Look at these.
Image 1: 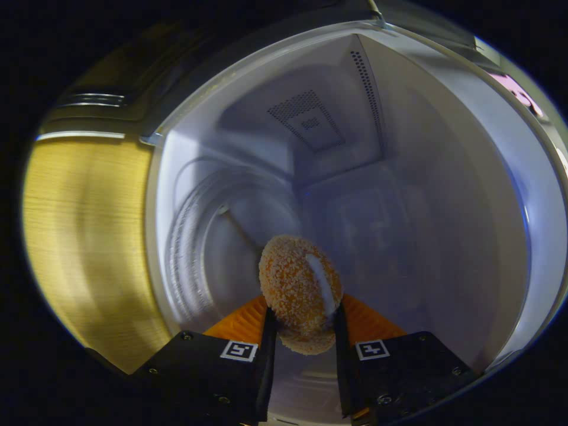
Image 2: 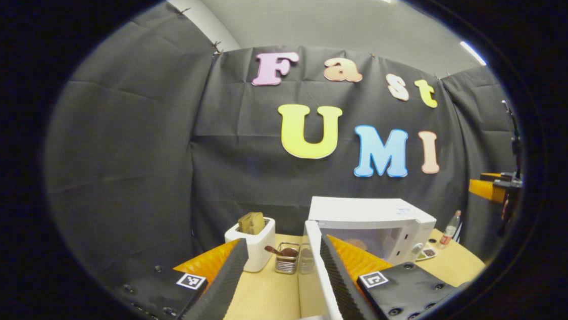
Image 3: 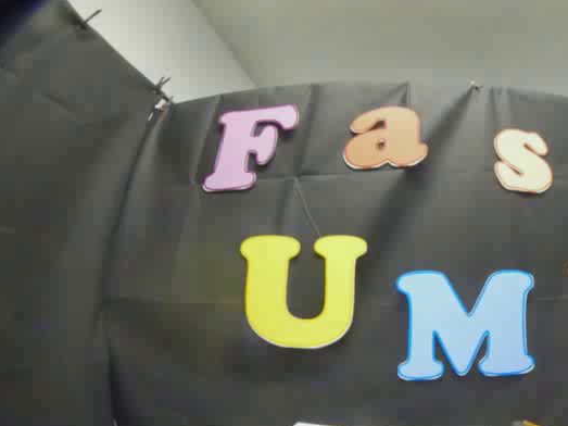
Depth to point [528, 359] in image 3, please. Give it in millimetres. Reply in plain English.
I'd say 642 millimetres.

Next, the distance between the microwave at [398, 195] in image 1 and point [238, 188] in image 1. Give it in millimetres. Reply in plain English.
Just about 276 millimetres.

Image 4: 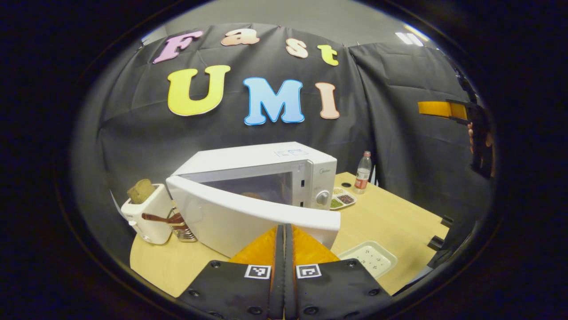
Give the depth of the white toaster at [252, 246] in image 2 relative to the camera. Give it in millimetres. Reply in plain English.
The depth is 412 millimetres.

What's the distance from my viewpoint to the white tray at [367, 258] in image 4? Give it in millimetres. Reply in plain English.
Close to 259 millimetres.

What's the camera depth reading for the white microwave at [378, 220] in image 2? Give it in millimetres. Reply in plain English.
I'd say 384 millimetres.

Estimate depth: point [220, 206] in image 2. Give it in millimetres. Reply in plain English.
Maybe 797 millimetres.

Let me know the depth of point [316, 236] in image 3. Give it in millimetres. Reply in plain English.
Looks like 968 millimetres.

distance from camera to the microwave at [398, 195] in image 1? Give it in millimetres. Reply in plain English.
Close to 298 millimetres.

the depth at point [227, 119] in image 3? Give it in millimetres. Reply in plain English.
About 1257 millimetres from the camera.

